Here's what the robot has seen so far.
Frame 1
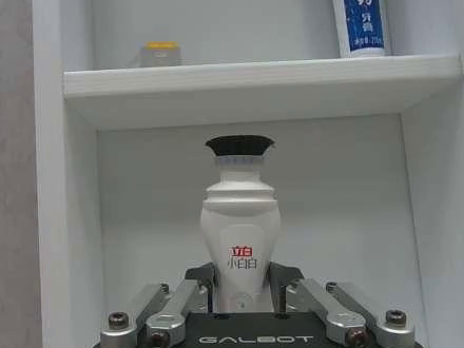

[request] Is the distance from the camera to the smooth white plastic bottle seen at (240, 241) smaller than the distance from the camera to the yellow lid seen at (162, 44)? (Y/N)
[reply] Y.
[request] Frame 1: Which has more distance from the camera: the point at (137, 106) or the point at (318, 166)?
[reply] The point at (318, 166).
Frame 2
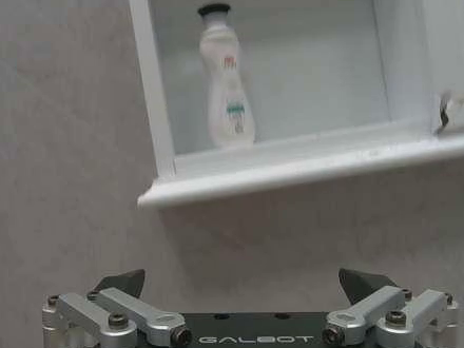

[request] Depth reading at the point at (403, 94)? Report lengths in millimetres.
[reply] 365 millimeters.
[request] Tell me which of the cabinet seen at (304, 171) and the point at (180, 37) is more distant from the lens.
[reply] The point at (180, 37).
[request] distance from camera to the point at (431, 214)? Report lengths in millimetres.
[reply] 406 millimeters.
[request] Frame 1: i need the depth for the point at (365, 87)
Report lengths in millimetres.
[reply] 291 millimeters.
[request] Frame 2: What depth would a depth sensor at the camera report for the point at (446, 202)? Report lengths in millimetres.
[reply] 406 millimeters.
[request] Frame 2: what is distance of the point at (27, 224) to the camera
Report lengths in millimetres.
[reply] 386 millimeters.
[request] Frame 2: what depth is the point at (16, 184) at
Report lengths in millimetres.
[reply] 385 millimeters.
